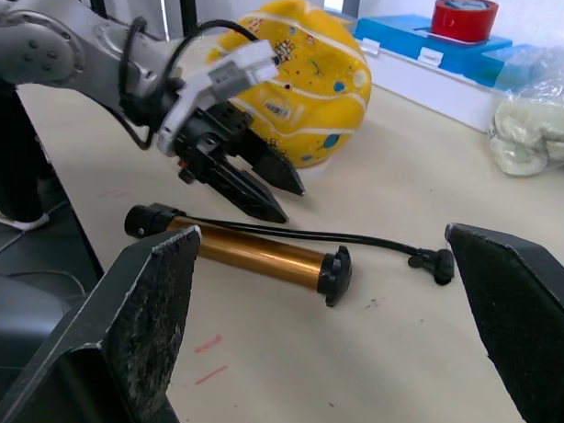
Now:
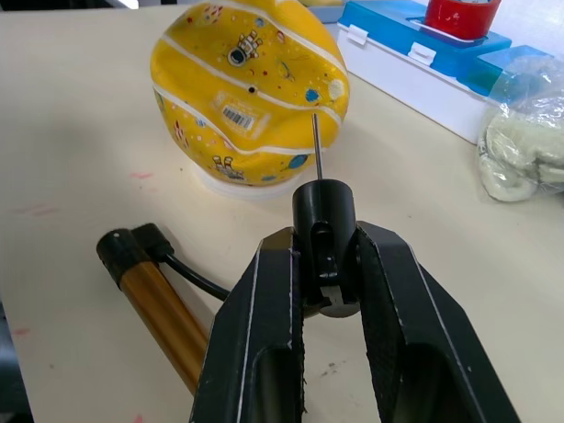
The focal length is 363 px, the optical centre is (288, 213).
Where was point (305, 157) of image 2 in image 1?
[337, 137]
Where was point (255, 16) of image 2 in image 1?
[288, 25]
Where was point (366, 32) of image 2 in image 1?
[378, 43]
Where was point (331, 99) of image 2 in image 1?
[356, 87]
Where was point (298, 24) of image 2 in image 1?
[325, 28]
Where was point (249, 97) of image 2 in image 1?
[285, 92]
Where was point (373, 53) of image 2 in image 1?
[385, 61]
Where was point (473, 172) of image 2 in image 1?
[486, 155]
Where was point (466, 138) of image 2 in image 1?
[476, 128]
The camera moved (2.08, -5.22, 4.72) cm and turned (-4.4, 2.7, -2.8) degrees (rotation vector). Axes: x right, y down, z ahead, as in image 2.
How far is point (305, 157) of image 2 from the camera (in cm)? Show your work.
In image 1: (337, 137)
Lens distortion: small
Without the rotation = (337, 137) rotated by (4.4, -2.7, 2.8) degrees = (325, 110)
Parallax in y = 110 - 157 = -47 px
Pixels from centre = 110 - 213 = -103 px
Depth = (focal length * move down - pixels from centre * move ahead) / parallax = (363 * (-5.22) - (-103) * 4.72) / (-47) = (-1894.86 - (-486.16)) / (-47) = -1408.7 / (-47) = 30.0 cm
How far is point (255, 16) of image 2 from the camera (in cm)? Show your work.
In image 1: (288, 25)
Lens distortion: small
Without the rotation = (288, 25) rotated by (4.4, -2.7, 2.8) degrees = (281, -12)
Parallax in y = -12 - 16 = -28 px
Pixels from centre = -12 - 213 = -225 px
Depth = (focal length * move down - pixels from centre * move ahead) / parallax = (363 * (-5.22) - (-225) * 4.72) / (-28) = (-1894.86 - (-1062)) / (-28) = -832.86 / (-28) = 29.7 cm
